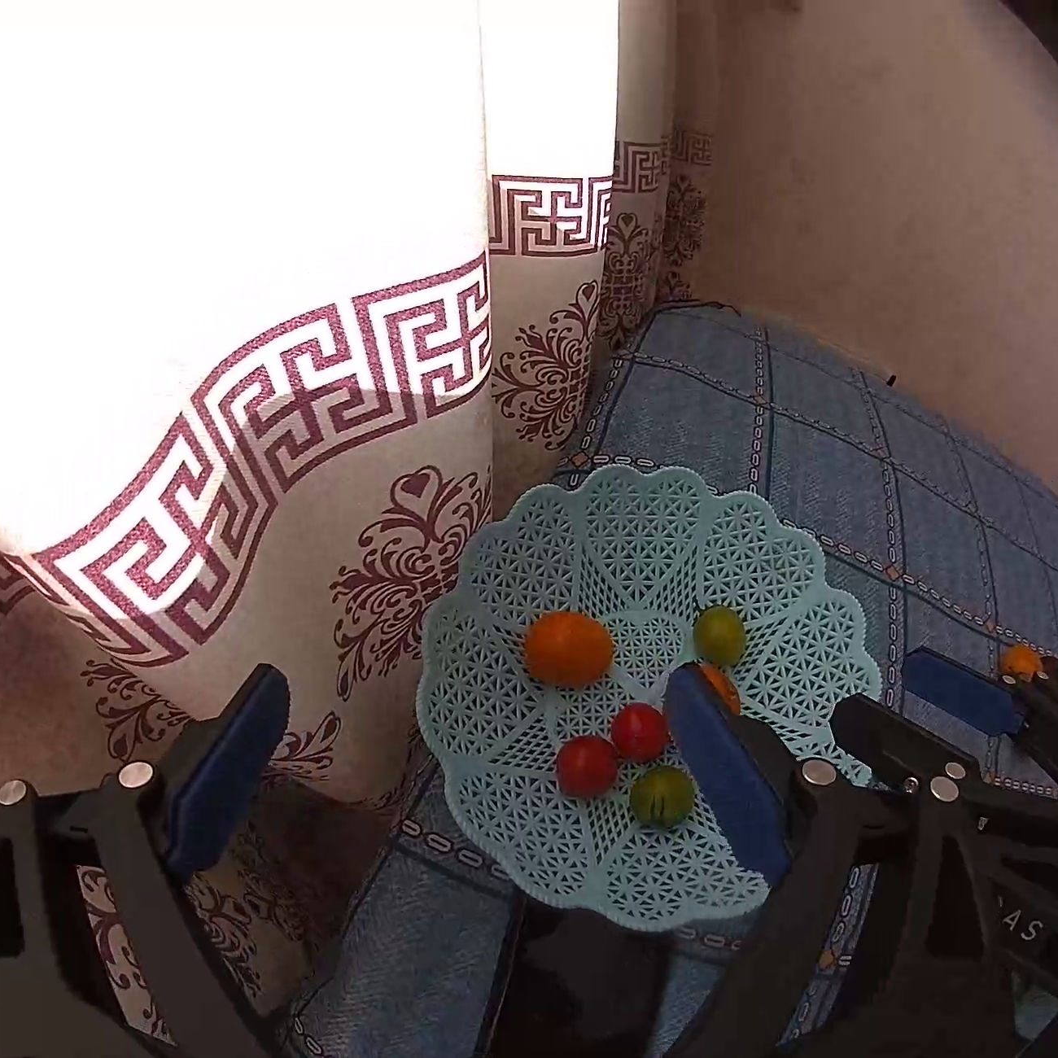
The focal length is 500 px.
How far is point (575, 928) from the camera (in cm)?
16.4
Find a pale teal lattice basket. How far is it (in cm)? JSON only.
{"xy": [639, 553], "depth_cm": 26.3}
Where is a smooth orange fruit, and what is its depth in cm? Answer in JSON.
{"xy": [566, 648], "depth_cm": 21.7}
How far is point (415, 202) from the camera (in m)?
0.112
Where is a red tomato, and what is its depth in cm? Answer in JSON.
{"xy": [584, 762], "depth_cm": 19.5}
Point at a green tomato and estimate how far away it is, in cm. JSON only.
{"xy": [662, 798], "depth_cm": 18.0}
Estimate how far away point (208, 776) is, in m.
0.071
